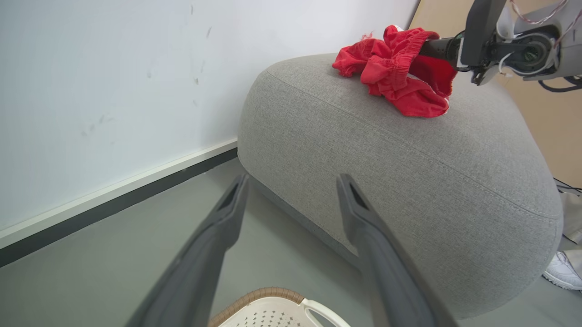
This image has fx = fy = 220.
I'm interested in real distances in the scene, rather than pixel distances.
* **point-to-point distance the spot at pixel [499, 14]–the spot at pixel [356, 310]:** 49.7 cm.
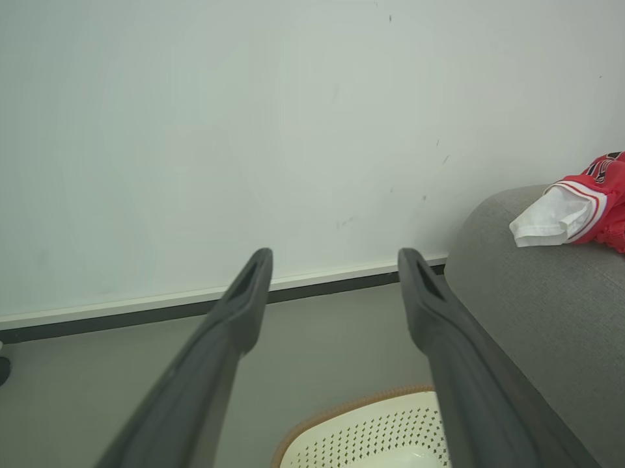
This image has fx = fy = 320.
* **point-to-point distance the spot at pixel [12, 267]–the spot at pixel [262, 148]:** 48.9 cm.
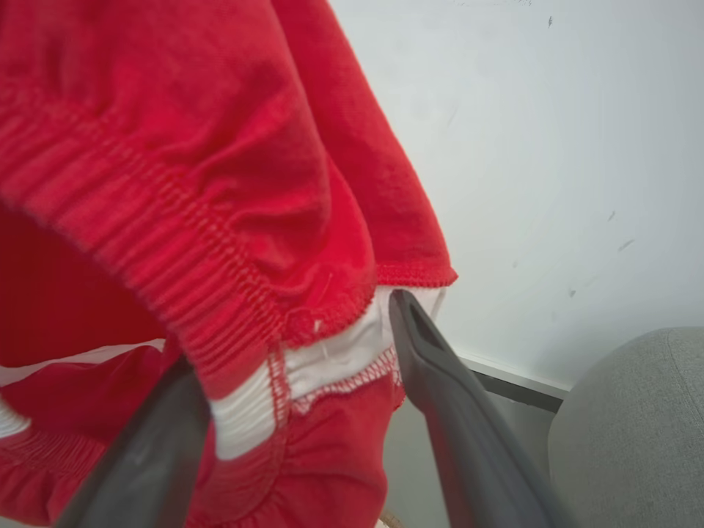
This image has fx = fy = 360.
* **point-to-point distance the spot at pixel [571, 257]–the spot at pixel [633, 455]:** 28.6 cm.
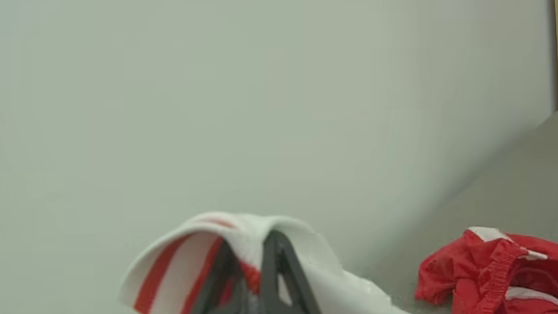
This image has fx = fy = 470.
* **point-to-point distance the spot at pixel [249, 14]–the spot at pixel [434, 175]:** 59.2 cm.
